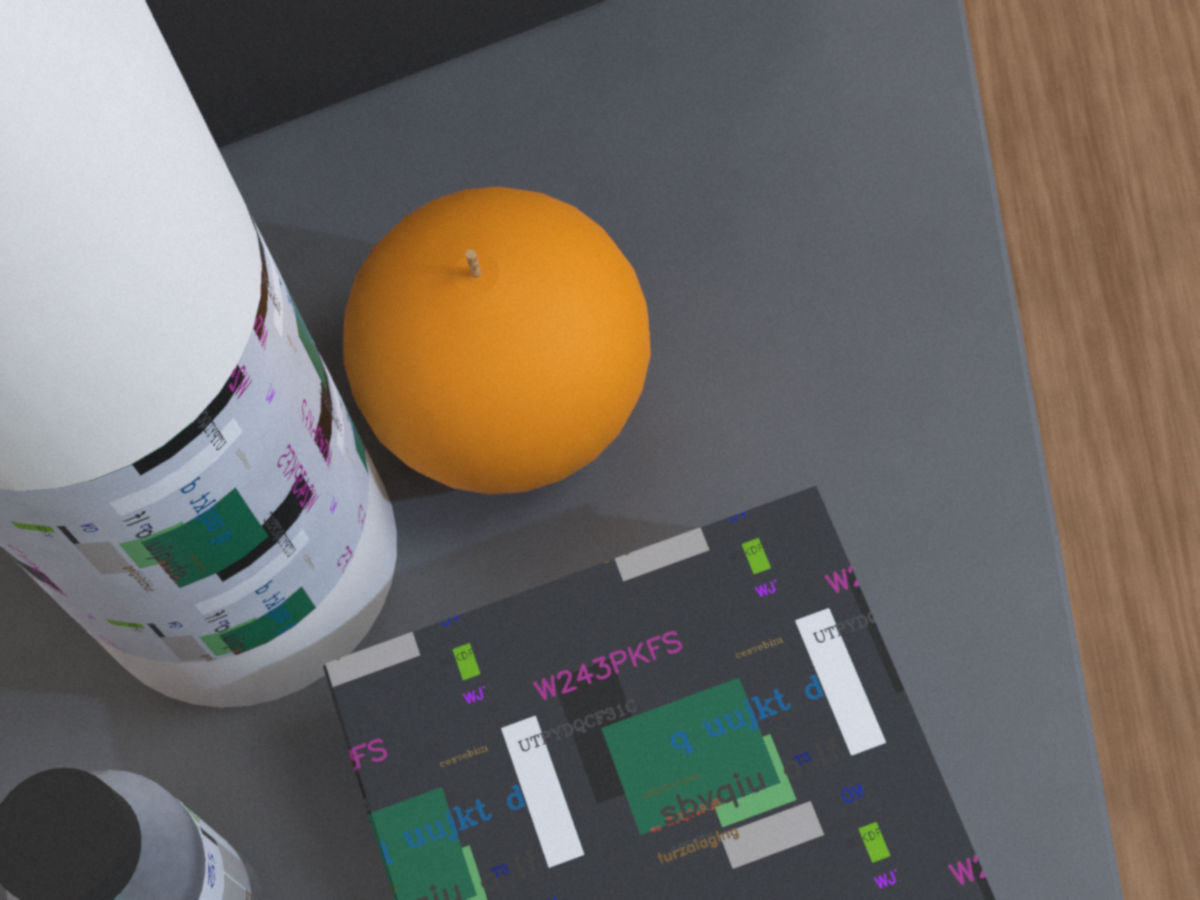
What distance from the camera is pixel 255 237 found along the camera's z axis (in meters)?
0.424

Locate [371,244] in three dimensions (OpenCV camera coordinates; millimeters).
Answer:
(-68, -61, 602)

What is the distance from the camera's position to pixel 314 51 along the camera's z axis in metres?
0.590

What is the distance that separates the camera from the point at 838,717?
496 mm

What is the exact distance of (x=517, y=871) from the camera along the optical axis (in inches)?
19.23

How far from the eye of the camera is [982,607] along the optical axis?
541 millimetres

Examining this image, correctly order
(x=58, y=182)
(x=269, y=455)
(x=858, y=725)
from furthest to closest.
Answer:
(x=858, y=725) → (x=269, y=455) → (x=58, y=182)

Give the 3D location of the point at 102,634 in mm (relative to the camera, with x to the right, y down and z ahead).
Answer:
(-124, 46, 506)

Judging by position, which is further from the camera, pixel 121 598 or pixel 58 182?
pixel 121 598

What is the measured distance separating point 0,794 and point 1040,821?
0.274 metres

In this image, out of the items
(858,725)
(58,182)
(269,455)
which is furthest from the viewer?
(858,725)

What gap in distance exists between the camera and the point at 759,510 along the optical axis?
52.0 cm

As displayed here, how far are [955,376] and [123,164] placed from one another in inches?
11.36

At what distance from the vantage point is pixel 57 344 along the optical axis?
36.1 cm

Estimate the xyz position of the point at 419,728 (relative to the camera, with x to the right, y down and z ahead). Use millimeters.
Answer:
(-45, 69, 505)

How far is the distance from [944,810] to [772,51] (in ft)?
0.810

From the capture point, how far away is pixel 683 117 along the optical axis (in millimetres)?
610

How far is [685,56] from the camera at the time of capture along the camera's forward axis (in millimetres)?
619

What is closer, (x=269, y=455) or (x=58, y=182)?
(x=58, y=182)

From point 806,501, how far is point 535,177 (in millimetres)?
147

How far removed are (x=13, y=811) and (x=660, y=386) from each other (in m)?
0.219

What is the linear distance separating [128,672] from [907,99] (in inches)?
11.02
